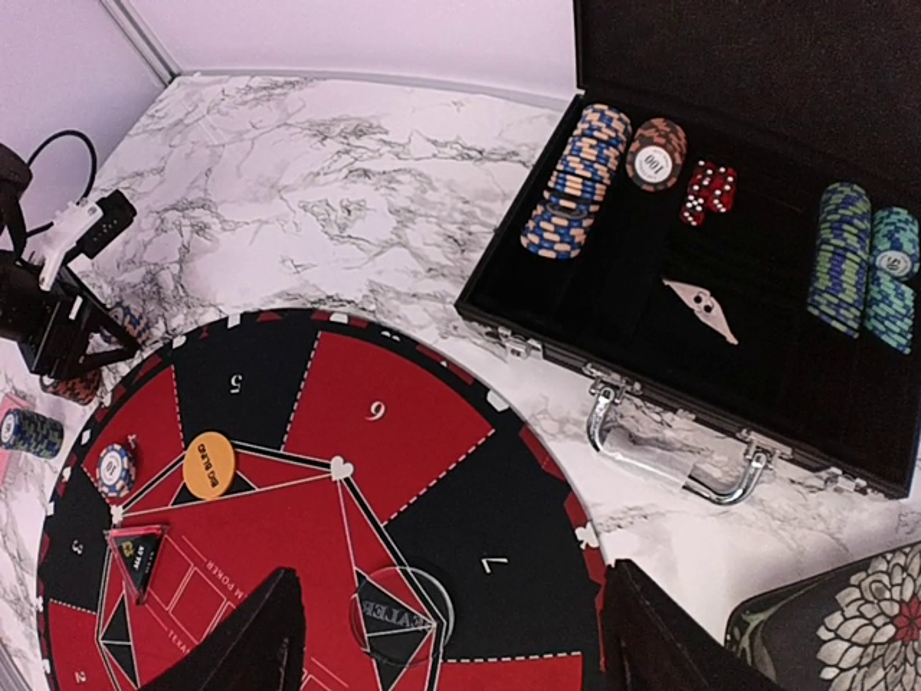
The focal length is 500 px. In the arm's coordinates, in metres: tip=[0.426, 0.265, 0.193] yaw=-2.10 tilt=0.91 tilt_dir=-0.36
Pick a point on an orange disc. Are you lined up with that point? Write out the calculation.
Orange disc: pixel (209, 467)
Spot straight below the gripper: (521, 569)
Offset right in the image ≈ -0.213 m
Offset up in the image ≈ 0.064 m
Image right, in the arm's axes = (cos(yaw), sin(yaw)) = (cos(-2.10), sin(-2.10)) = (-0.505, -0.863)
Image up, in the arm's axes = (-sin(yaw), cos(yaw)) = (0.863, -0.505)
Move = offset right · image right + offset up · image up = -0.213 · (-0.505, -0.863) + 0.064 · (0.863, -0.505) = (0.163, 0.151) m
Target = tip + move = (0.426, 0.265) + (0.163, 0.151) = (0.589, 0.416) m
Length of the move = √(0.163² + 0.151²) = 0.222 m
Lined up (within 0.02 m)? 0.222 ≥ 0.02, so no
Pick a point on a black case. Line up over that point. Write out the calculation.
Black case: pixel (797, 94)
Spot straight below the gripper: (521, 569)
Offset right in the image ≈ 0.218 m
Offset up in the image ≈ 0.255 m
Image right, in the arm's axes = (cos(yaw), sin(yaw)) = (cos(-2.10), sin(-2.10)) = (-0.505, -0.863)
Image up, in the arm's axes = (-sin(yaw), cos(yaw)) = (0.863, -0.505)
Move = offset right · image right + offset up · image up = 0.218 · (-0.505, -0.863) + 0.255 · (0.863, -0.505) = (0.110, -0.317) m
Target = tip + move = (0.426, 0.265) + (0.110, -0.317) = (0.536, -0.052) m
Length of the move = √(0.110² + (-0.317)²) = 0.336 m
Already lined up (within 0.02 m)? 0.336 ≥ 0.02, so no
